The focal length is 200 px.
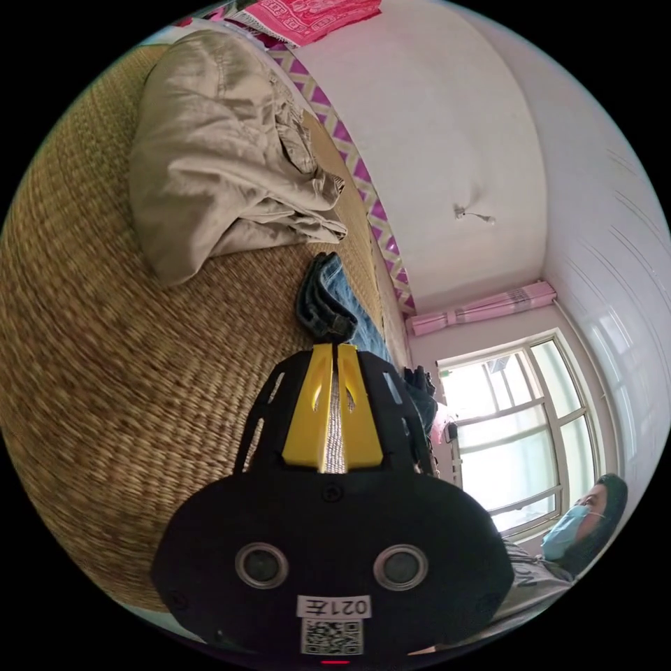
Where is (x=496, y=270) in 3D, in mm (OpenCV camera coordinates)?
(2302, -1019, 2185)

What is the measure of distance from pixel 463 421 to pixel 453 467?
0.58 m

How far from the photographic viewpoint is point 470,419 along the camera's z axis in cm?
195.7

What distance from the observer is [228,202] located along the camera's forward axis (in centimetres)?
9.3

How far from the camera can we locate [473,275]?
232.6 cm

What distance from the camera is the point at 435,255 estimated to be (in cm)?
222.4

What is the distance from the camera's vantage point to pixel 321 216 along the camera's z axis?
0.944 ft

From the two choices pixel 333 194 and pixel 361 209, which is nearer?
pixel 333 194

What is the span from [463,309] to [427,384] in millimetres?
1992

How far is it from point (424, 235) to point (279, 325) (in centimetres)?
249.5

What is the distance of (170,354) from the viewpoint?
0.09 metres

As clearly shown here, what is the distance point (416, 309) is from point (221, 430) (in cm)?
319.7

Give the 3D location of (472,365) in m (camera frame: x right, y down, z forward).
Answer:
(1.859, 0.323, 2.318)

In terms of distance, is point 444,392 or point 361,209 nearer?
point 361,209

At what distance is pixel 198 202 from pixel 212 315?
77 millimetres

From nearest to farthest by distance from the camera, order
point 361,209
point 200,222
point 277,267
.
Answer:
point 200,222, point 277,267, point 361,209

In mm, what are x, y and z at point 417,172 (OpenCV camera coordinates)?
(827, -1730, 1482)

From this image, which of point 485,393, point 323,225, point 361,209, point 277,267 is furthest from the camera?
point 485,393

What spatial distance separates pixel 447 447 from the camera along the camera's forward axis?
1.80 meters

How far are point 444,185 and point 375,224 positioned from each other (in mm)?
912

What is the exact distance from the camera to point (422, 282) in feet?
8.42

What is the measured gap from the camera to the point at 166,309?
0.09 m

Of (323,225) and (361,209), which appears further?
(361,209)
